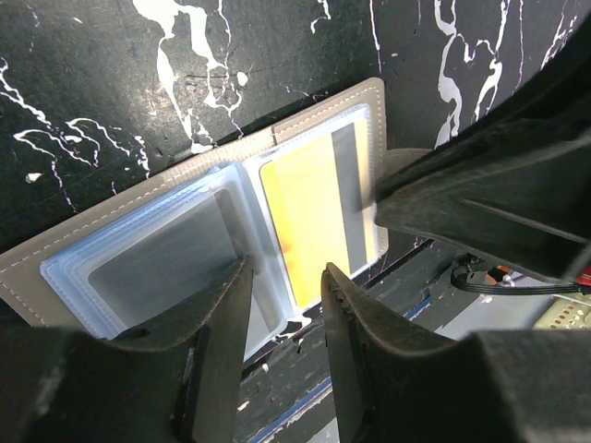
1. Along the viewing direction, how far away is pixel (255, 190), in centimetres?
13.8 cm
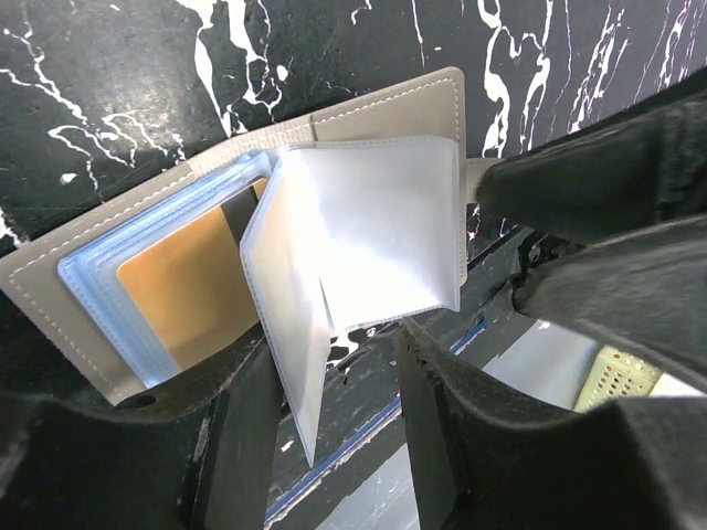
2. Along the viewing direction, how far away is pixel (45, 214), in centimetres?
11.4 cm
